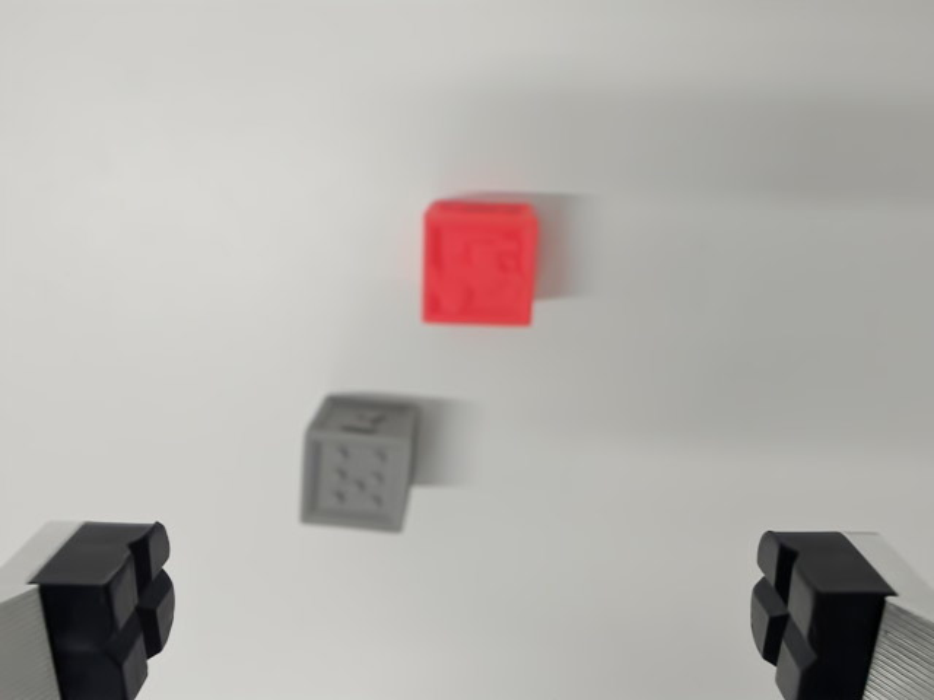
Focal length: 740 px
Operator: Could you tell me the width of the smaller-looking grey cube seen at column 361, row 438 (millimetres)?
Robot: 55 mm.
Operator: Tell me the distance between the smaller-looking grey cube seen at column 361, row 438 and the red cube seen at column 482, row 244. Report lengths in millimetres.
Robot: 117 mm.
